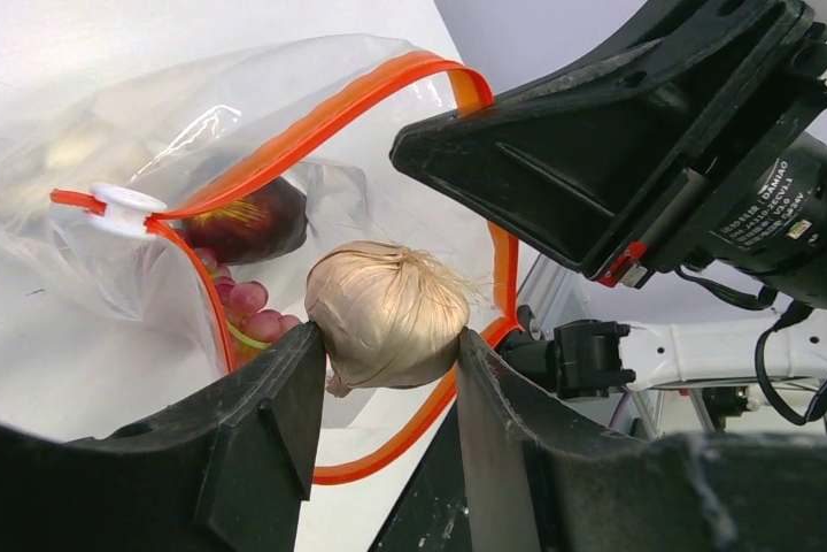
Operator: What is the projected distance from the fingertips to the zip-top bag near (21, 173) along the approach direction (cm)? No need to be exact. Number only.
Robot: 14
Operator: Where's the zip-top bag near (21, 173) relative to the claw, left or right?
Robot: left
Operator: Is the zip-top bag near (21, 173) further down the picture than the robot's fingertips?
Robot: No
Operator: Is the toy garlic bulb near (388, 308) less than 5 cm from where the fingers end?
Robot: Yes
